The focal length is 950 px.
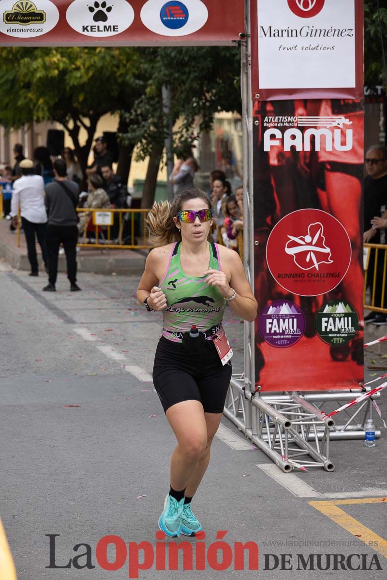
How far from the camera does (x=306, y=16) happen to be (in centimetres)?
673

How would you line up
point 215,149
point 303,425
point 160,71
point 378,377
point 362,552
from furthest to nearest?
point 215,149 > point 160,71 > point 378,377 > point 303,425 > point 362,552

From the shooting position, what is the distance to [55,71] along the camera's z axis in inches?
840

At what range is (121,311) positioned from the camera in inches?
525

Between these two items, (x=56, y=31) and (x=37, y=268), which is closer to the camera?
(x=56, y=31)

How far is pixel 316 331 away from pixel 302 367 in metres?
0.28

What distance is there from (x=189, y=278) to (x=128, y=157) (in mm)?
20759

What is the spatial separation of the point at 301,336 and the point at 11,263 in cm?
1288

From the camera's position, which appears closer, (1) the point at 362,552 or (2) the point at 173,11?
(1) the point at 362,552

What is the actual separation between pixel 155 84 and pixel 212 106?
1.06 m

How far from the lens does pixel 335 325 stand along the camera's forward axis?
7031 mm

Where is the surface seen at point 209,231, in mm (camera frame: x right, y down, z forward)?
(89, -331, 5367)

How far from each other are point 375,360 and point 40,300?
19.3ft

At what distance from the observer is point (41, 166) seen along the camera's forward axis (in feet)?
79.3

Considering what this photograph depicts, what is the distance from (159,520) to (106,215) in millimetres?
13504

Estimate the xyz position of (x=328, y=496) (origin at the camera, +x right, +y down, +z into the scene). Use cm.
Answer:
(83, 127, 585)

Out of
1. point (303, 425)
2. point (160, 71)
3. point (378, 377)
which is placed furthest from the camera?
point (160, 71)

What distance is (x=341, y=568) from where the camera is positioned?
186 inches

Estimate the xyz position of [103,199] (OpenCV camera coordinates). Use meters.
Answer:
(-1.79, -1.81, 19.05)

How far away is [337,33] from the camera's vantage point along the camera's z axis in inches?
267

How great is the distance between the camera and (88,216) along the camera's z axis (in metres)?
18.6

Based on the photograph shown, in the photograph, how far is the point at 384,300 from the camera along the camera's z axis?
35.6ft

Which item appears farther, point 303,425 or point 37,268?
point 37,268
